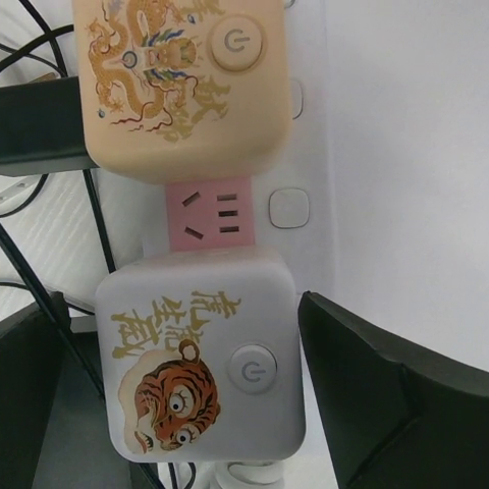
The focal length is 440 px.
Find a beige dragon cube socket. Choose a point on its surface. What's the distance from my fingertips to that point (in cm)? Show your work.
Where the fingertips would meet: pixel (182, 294), depth: about 14.9 cm
Beige dragon cube socket: pixel (183, 58), depth: about 11.1 cm
Forward = object depth - fingertip depth = 11.1 - 14.9 = -3.8 cm
Right of the fingertips: about 0.1 cm
Down from the fingertips: about -6.4 cm
Total distance = sqrt(forward^2 + right^2 + down^2) = sqrt((-3.8)^2 + 0.1^2 + (-6.4)^2) = 7.4 cm
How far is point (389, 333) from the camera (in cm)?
10.1
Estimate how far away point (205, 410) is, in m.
0.118
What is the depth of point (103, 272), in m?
0.210
